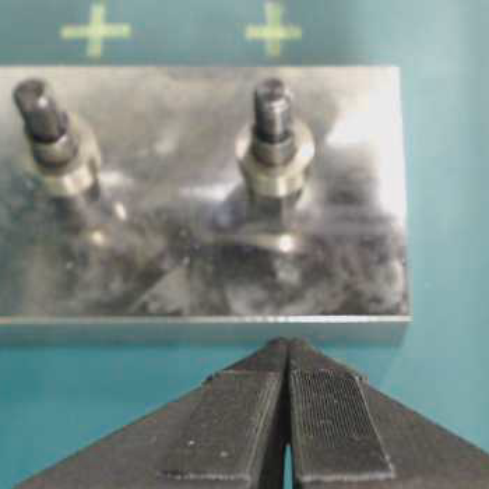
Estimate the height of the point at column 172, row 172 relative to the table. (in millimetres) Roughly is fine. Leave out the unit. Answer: 21
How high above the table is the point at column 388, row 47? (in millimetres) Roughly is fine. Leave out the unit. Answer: 0
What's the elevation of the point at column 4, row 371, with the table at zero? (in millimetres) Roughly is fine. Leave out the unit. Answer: 0
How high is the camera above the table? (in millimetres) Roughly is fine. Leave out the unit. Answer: 290
